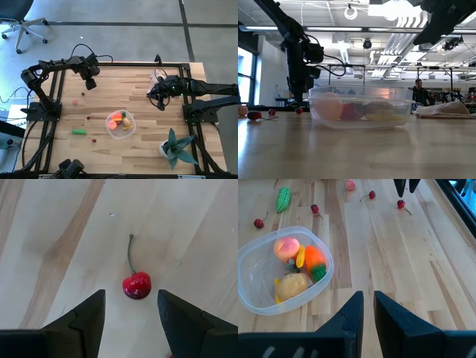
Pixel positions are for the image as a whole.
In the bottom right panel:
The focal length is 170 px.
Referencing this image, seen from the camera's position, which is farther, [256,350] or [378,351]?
[378,351]

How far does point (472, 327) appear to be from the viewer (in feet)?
0.964

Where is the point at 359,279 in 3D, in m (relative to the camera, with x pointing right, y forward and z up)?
(0.005, 0.341, -0.023)

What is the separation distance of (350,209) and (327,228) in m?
0.102

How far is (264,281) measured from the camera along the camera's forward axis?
32.8cm

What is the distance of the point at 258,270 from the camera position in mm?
341

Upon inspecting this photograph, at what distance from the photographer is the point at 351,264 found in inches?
14.24

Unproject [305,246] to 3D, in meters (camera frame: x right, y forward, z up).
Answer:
(-0.113, 0.357, 0.047)

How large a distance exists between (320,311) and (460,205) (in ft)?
1.582

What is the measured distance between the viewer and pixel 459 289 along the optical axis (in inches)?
13.24

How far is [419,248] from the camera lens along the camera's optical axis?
39.4 cm

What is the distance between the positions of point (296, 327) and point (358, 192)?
0.435 meters

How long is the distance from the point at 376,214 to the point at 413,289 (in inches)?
9.48

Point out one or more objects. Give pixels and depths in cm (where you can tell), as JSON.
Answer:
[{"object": "pink ball", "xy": [350, 184]}, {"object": "orange carrot", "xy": [312, 258], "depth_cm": 32.3}, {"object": "tan ball", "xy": [292, 285], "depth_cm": 28.2}]

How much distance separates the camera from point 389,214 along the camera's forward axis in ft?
1.522

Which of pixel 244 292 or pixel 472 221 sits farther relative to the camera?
pixel 472 221

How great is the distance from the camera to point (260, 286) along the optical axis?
321mm

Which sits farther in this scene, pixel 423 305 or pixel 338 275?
pixel 338 275
